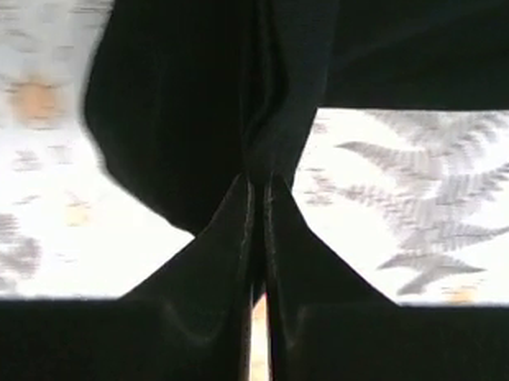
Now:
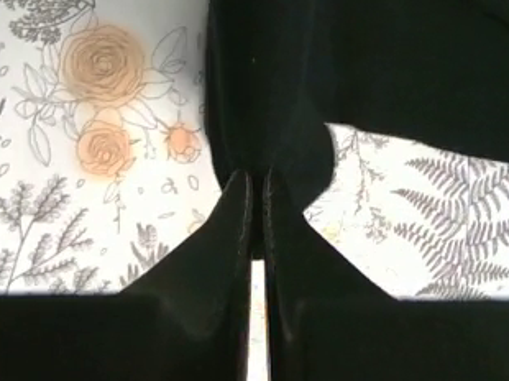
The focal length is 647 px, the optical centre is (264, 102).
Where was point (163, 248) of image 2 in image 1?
[32, 243]
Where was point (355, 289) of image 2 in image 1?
on the gripper
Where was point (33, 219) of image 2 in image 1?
out of view
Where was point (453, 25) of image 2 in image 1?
out of view
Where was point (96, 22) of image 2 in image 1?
out of view
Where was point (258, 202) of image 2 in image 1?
on the gripper
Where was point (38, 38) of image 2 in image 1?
out of view
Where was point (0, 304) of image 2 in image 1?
on the gripper
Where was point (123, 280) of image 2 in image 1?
out of view
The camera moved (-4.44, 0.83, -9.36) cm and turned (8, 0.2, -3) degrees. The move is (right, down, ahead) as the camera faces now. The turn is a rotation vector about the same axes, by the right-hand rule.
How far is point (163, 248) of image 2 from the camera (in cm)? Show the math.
Match in image 1: (32, 243)
Lens distortion: small
Without the rotation = (32, 243) rotated by (-8, -0.2, 3) degrees = (10, 328)
Disparity in x = 10 - 163 = -153 px
Pixels from centre = 10 - 264 = -254 px
Depth = (focal length * move right - pixels from centre * move ahead) / disparity = (647 * (-4.44) - (-254) * (-9.36)) / (-153) = (-2872.68 - 2377.44) / (-153) = -5250.12 / (-153) = 34.3 cm
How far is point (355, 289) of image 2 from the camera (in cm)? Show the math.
Match in image 1: it moves with the camera, so can't triangulate
Depth ~ 8.4 cm
